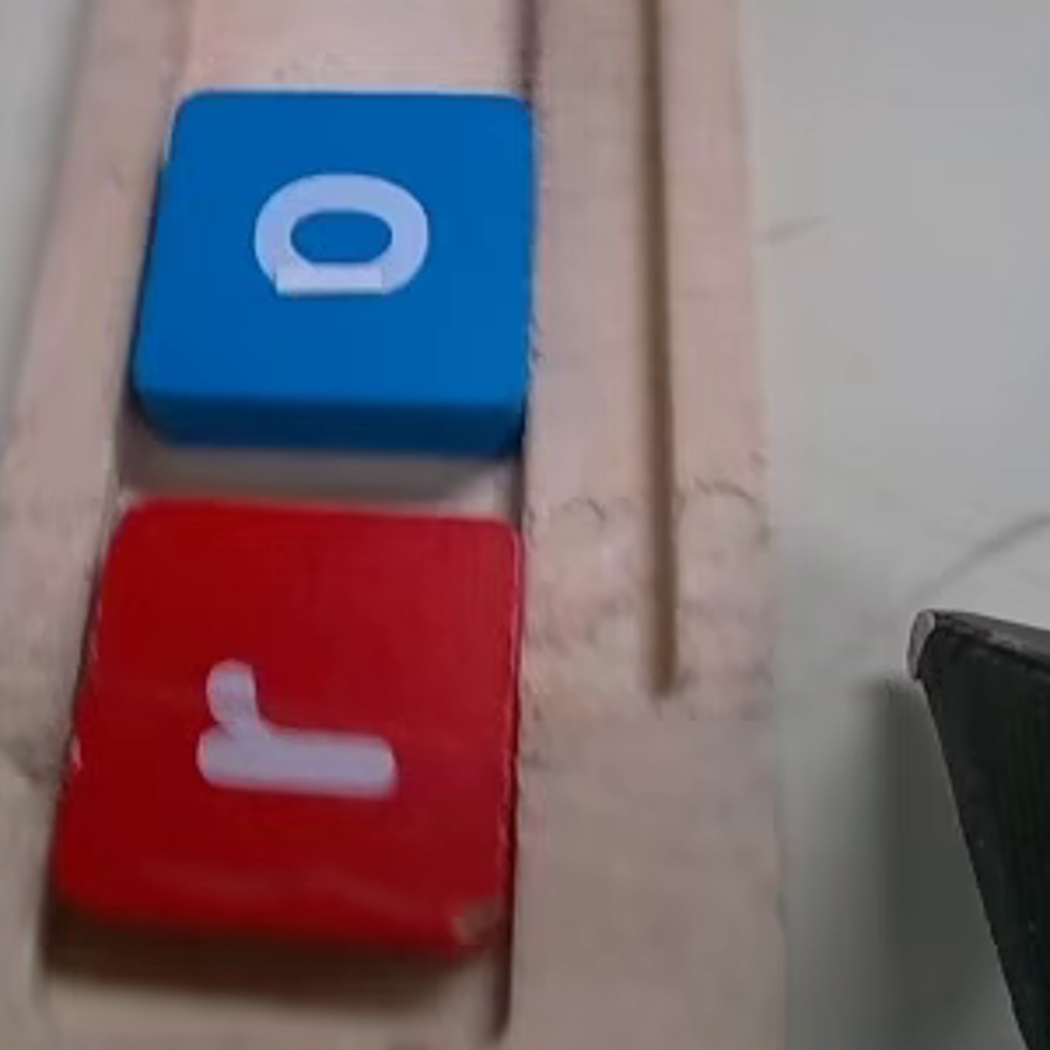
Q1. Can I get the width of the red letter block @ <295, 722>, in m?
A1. Approx. 0.031 metres.

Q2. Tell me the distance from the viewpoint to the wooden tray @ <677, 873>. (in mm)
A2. Approx. 96 millimetres.

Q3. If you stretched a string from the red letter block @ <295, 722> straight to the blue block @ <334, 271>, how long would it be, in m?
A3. Approx. 0.038 metres.

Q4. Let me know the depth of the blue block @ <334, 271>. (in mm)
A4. Approx. 112 millimetres.

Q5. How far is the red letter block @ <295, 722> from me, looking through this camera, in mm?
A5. Approx. 97 millimetres.

